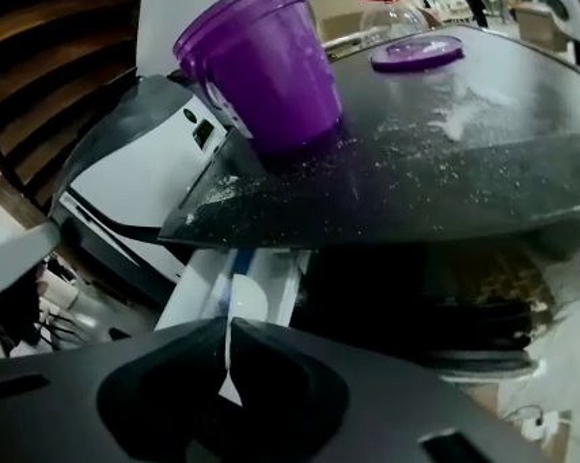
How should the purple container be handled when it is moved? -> It should be gripped firmly and kept upright, as it is open and anything inside could spill.
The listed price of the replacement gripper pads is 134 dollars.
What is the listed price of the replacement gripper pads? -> The listed price of the replacement gripper pads is 134 dollars.
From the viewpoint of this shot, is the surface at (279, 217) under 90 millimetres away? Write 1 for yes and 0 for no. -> 0
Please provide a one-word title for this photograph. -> Spillage
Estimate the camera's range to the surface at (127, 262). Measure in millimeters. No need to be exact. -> 559
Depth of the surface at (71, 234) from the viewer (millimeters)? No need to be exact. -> 454
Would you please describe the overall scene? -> A dark tabletop holds a purple bucket and a round purple lid, with white powder or crumbs scattered across the surface. Dark gripper jaws appear in the foreground, holding something white. Brown slats and a white and dark grey object are visible on the left.
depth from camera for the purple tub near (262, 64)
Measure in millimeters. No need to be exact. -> 156
